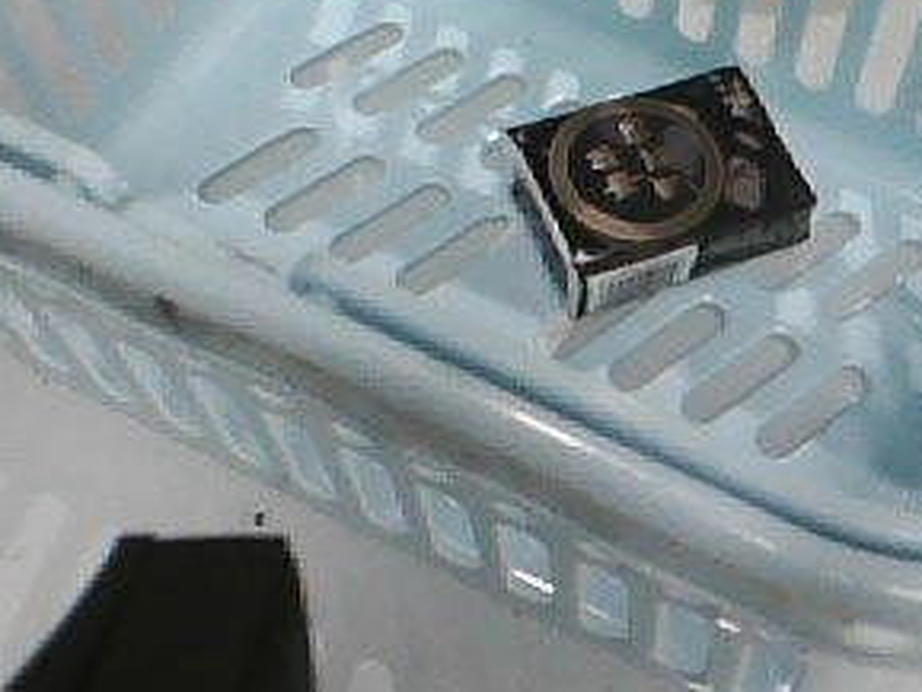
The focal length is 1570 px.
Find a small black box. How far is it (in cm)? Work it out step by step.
Location: (661, 183)
Opposite edges: (543, 224), (778, 142)
Span in the image = √((778 - 543)² + (224 - 142)²) = 249 px
Real span ≈ 7.1 cm
Distance from the camera = focal length · real span / span in the image = 1570 · 7.1 / 249 = 44.8 cm
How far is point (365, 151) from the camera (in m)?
0.46
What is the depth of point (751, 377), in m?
0.43
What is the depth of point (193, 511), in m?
0.41
